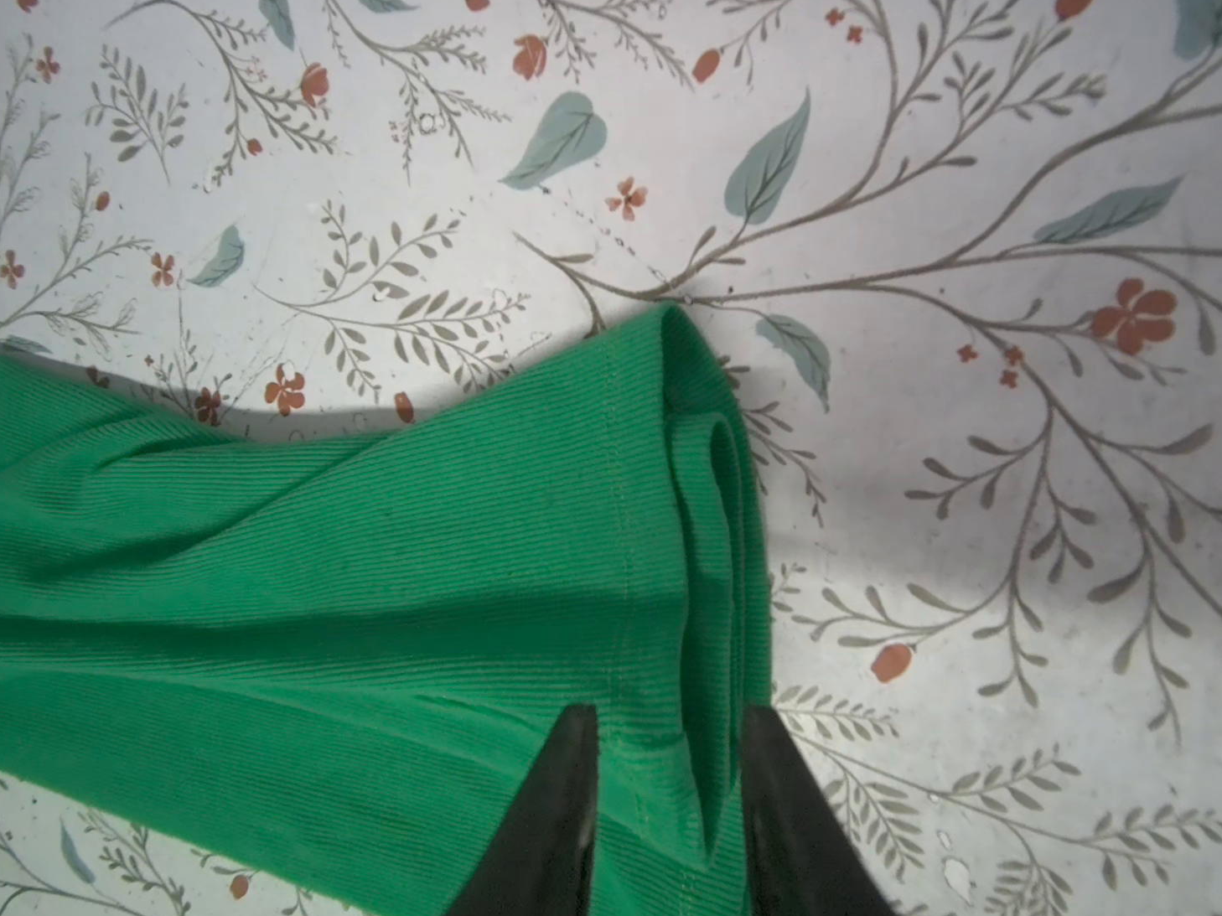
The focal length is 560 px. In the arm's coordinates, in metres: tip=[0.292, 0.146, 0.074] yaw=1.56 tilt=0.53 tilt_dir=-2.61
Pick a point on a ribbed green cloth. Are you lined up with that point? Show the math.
Ribbed green cloth: at (276, 646)
Where the gripper would land: (722, 625)
Error right in the picture ≈ -0.145 m
Error up in the picture ≈ -0.020 m
Picture right, in the arm's axes = (cos(yaw), sin(yaw)) = (cos(1.56), sin(1.56)) = (0.011, 1.000)
Picture up, in the arm's axes = (-sin(yaw), cos(yaw)) = (-1.000, 0.011)
Move = error right · picture right + error up · picture up = -0.145 · (0.011, 1.000) + (-0.020) · (-1.000, 0.011) = (0.018, -0.145) m
Goal = tip + move = (0.292, 0.146) + (0.018, -0.145) = (0.310, 0.001) m
Distance to move = √(0.018² + (-0.145)²) = 0.146 m
Lined up (within 0.02 m)? 0.146 ≥ 0.02, so no
